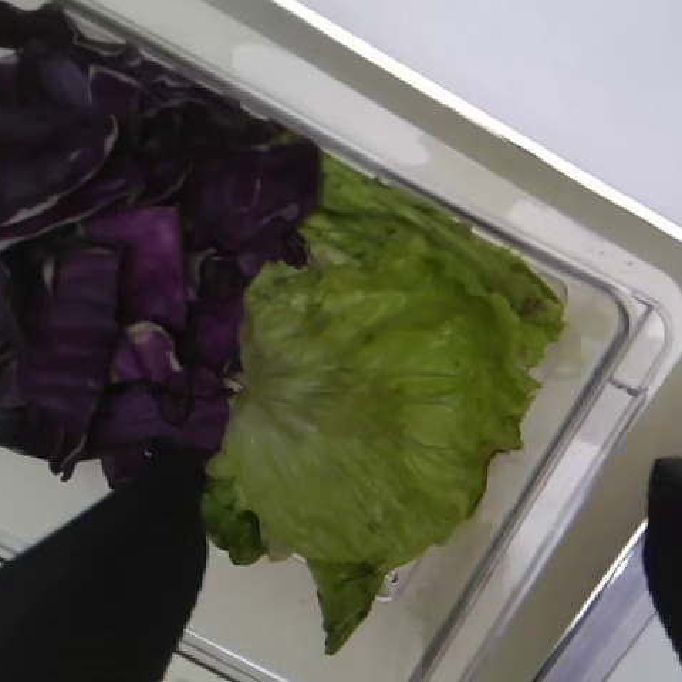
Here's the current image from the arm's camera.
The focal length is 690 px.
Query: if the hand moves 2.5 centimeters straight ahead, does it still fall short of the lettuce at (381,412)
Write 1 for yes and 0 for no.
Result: 1
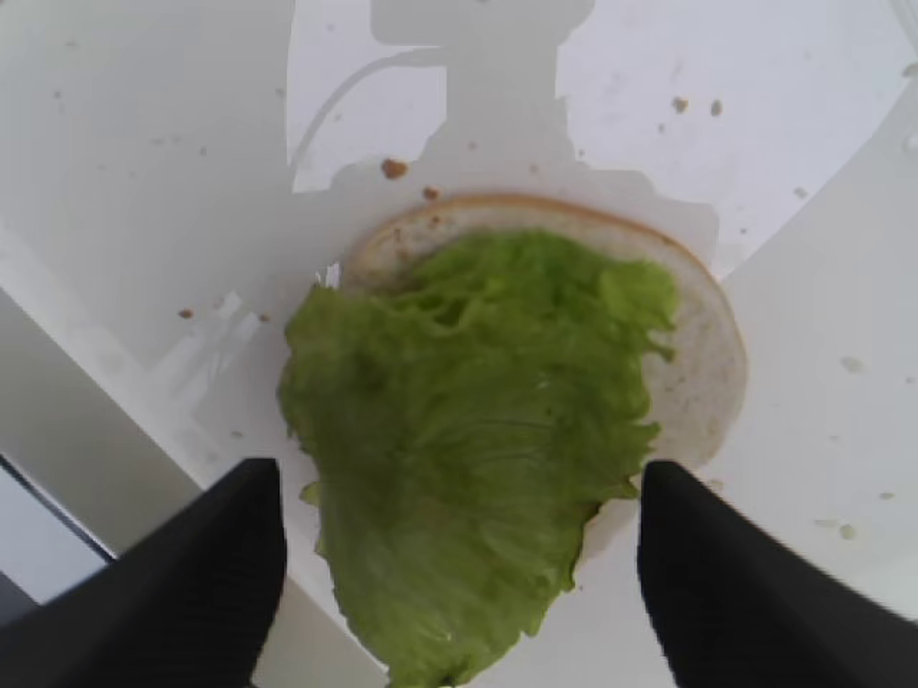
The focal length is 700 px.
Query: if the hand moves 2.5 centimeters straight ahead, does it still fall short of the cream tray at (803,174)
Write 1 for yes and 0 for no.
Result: 1
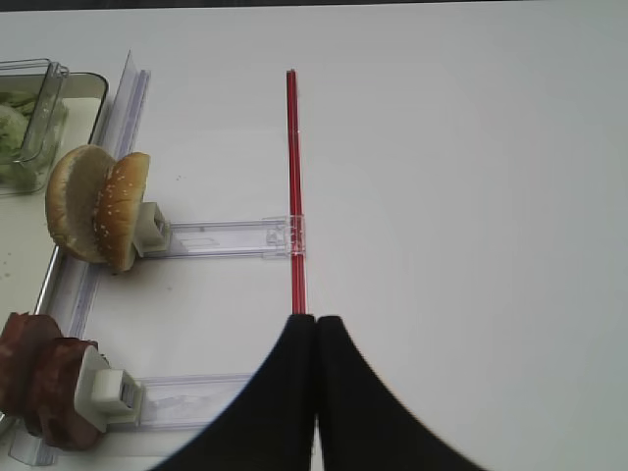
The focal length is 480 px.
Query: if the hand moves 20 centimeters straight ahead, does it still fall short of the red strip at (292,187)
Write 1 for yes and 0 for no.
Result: 1
